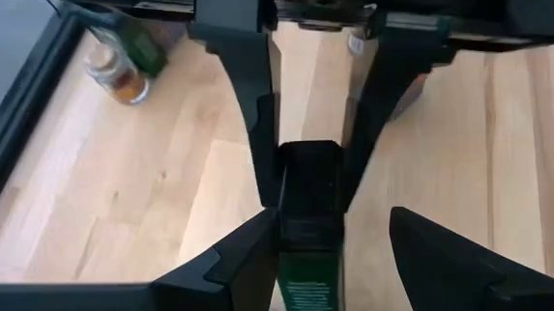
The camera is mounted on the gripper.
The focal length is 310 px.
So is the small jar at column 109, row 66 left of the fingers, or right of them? Left.
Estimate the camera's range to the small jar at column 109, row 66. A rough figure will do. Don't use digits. Three hundred eight millimetres.
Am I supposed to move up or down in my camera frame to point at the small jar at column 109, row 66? Up.
